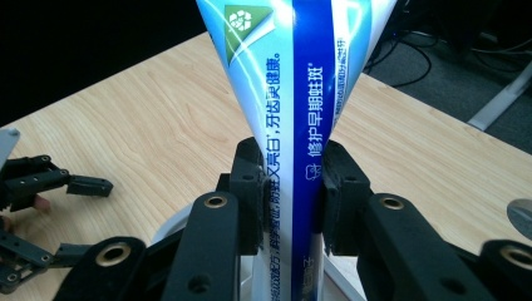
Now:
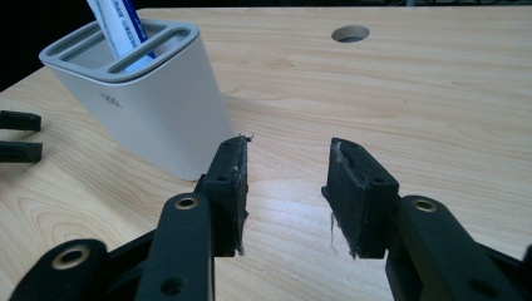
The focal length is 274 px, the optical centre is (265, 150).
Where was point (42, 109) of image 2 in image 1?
[113, 155]
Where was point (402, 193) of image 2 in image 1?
out of view
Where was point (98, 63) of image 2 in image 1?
hidden
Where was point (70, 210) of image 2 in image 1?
out of view
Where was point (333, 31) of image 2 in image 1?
[507, 204]
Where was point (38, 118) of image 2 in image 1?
[109, 185]
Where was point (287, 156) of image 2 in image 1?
out of view
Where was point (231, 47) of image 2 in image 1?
[360, 158]
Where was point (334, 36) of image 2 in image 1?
[507, 209]
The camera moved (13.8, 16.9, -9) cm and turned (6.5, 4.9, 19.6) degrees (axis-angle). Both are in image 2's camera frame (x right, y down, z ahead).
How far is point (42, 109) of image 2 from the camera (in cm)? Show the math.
Match in image 1: (113, 155)
Lens distortion: small
Corrected for the turn = (113, 155) rotated by (-6.5, -4.9, -19.6) degrees = (95, 246)
Shift in y = 246 - 109 = 137 px
Pixels from centre = 246 - 150 = 96 px
Depth = (focal length * move down - pixels from centre * move ahead) / shift = (274 * 16.9 - 96 * (-9)) / 137 = (4630.6 - (-864)) / 137 = 5494.6 / 137 = 40.1 cm
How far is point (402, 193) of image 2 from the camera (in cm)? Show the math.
Match in image 1: out of view, so can't triangulate
Estimated depth ≈ 20.2 cm
